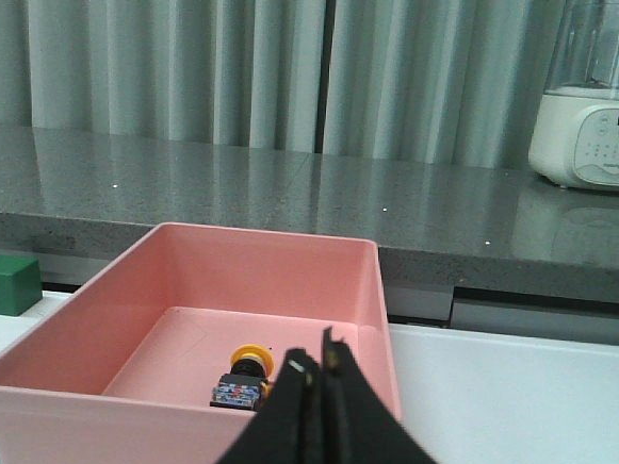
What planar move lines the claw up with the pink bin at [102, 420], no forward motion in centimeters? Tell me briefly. It needs 11.7 cm to the left and 12.2 cm down.
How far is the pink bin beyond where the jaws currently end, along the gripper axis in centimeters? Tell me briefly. It's 13.8 cm.
